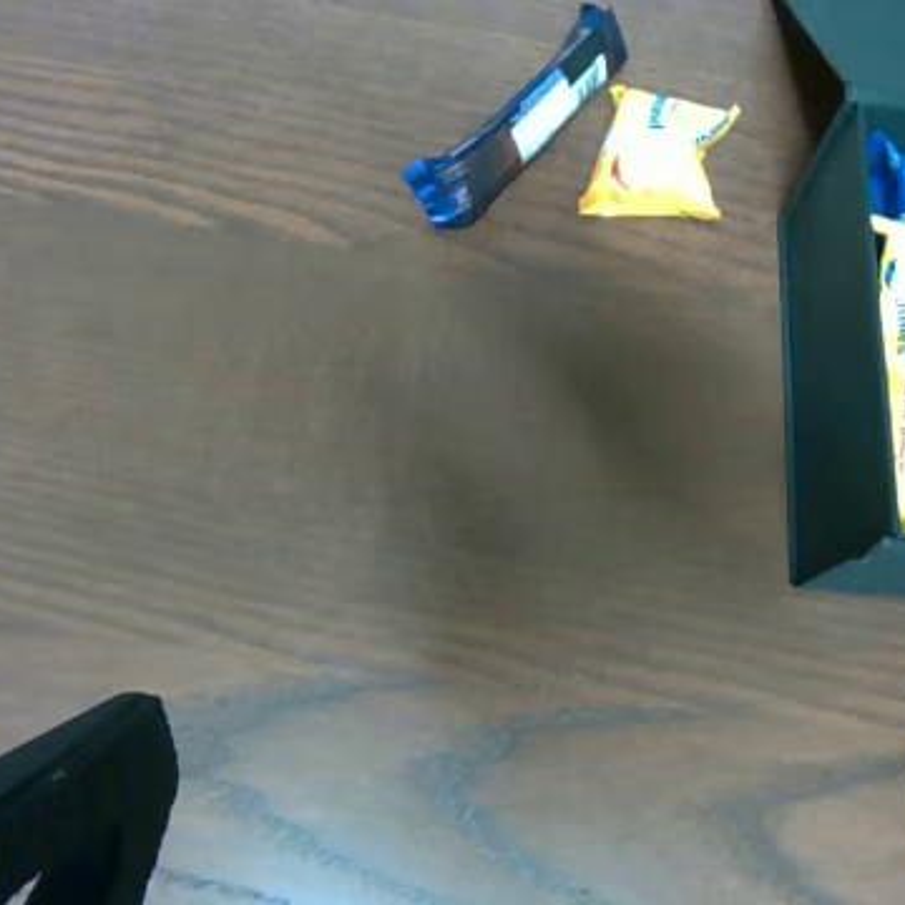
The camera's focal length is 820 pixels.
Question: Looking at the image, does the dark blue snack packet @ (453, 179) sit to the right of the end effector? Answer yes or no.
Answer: no

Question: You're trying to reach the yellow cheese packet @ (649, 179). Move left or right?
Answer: right

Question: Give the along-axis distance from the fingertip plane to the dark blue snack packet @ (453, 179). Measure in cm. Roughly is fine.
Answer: approximately 30 cm

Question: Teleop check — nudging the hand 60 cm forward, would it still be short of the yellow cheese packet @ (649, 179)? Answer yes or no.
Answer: no

